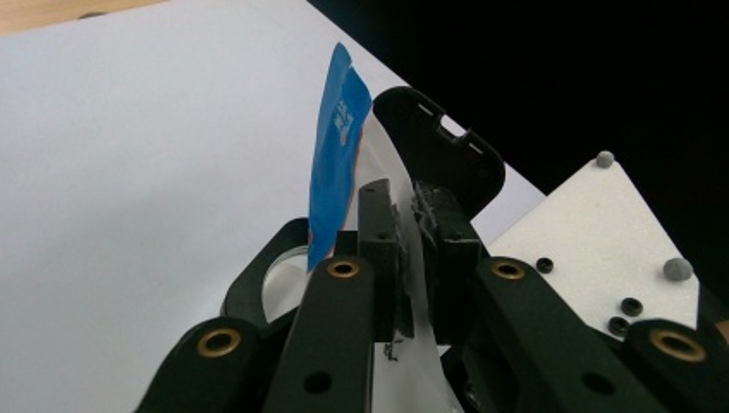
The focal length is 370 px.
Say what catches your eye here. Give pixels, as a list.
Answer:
- plastic pouch (339, 164)

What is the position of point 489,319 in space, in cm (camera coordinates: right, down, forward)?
(2.2, 2.0, 6.7)

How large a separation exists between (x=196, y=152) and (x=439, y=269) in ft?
0.861

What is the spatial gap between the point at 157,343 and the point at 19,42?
254mm

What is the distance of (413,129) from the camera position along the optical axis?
0.575ft

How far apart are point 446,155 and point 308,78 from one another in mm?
271

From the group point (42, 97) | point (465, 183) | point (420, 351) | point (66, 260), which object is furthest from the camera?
point (42, 97)

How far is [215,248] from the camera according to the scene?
0.837ft

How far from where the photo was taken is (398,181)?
0.368 ft

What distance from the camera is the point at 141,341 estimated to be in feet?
0.683

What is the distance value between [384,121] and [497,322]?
12.8cm

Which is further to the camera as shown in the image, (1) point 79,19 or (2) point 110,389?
(1) point 79,19

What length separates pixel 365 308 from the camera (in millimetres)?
64

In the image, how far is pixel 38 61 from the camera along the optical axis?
10.89 inches

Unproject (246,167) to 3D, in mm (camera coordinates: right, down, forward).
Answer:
(-96, -32, 303)

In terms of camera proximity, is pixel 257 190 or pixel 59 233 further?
pixel 257 190

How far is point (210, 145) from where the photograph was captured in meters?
0.299

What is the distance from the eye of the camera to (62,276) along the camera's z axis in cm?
20.9
